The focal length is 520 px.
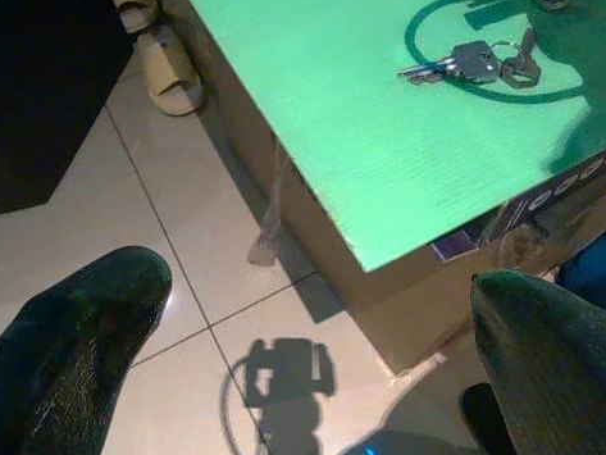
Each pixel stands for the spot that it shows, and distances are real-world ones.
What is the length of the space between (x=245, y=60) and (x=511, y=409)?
0.823 feet

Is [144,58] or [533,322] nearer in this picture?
[533,322]

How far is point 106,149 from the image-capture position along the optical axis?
929mm

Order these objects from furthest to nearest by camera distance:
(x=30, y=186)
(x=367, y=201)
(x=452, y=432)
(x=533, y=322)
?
(x=30, y=186)
(x=452, y=432)
(x=367, y=201)
(x=533, y=322)

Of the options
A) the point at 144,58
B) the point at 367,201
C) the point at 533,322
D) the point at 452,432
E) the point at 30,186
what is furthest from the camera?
the point at 144,58

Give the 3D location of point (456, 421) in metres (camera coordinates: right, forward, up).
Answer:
(0.218, 0.745, -0.277)

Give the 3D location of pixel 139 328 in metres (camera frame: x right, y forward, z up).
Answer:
(-0.029, 0.090, -0.018)

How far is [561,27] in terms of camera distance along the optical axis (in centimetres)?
30.6

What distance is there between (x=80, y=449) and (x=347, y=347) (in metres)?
0.74

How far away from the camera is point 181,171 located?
2.985 ft

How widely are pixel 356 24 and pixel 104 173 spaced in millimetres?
717

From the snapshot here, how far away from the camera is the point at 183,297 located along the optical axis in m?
0.82

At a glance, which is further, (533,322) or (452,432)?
(452,432)

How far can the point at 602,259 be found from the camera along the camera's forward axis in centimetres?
77.4

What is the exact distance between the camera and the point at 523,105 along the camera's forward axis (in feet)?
0.93

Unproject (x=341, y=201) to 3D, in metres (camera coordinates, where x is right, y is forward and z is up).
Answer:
(0.019, 0.257, 0.012)

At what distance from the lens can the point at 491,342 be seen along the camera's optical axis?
97 mm

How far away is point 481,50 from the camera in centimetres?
29.5

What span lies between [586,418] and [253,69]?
259mm

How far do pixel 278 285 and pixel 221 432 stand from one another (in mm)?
239

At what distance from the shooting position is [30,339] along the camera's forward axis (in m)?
0.07

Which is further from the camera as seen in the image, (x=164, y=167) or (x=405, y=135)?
(x=164, y=167)

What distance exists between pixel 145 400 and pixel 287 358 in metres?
0.23
